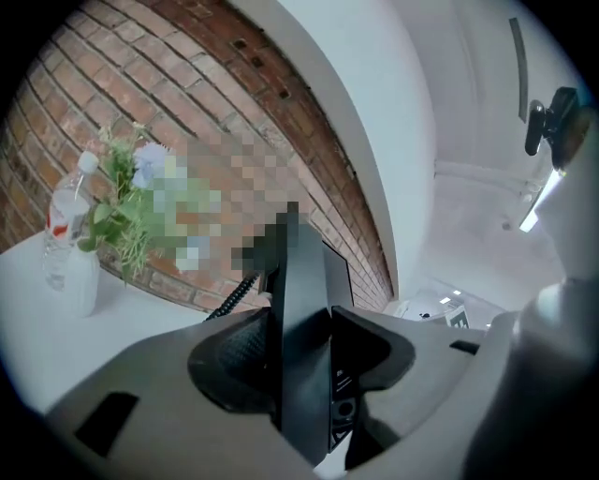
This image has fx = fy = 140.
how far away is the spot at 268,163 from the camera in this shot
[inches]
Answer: Approx. 13.6 in.
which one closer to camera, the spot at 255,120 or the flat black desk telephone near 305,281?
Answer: The flat black desk telephone near 305,281.
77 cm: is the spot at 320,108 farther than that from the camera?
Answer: No.
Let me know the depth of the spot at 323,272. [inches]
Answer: Approx. 4.7 in.
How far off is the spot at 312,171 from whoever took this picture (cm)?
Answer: Approx. 43.5 cm.
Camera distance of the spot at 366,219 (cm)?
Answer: Approx. 73.2 cm.
